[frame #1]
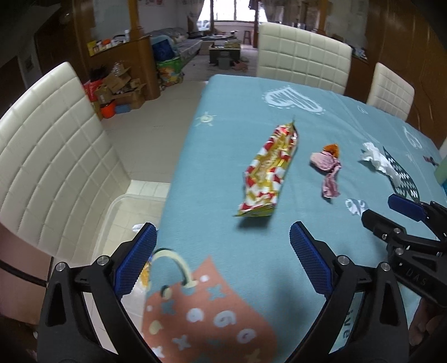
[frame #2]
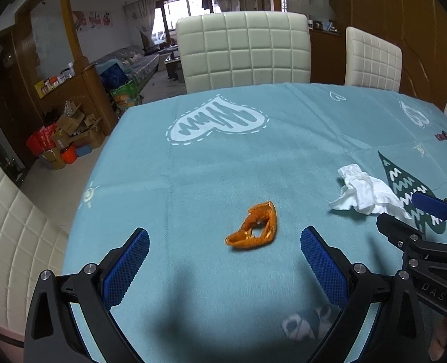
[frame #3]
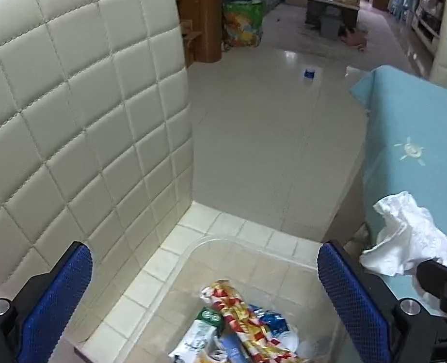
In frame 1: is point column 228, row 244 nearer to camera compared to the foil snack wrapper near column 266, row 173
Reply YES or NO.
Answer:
YES.
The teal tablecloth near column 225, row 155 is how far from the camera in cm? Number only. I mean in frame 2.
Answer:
23.5
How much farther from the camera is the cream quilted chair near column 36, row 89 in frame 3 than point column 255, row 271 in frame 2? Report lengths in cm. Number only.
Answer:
9.0
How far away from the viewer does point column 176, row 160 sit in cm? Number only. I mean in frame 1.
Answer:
131.0
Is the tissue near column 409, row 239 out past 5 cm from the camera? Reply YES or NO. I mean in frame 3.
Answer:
YES.
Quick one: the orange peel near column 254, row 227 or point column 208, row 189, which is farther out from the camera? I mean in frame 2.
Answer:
point column 208, row 189
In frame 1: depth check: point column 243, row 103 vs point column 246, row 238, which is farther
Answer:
point column 243, row 103
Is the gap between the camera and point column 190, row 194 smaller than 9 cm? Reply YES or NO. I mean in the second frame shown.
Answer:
NO.
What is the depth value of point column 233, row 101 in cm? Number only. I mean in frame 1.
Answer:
36.0
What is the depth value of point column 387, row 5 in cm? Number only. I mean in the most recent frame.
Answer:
426.2
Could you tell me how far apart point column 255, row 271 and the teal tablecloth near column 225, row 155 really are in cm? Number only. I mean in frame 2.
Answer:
14.6
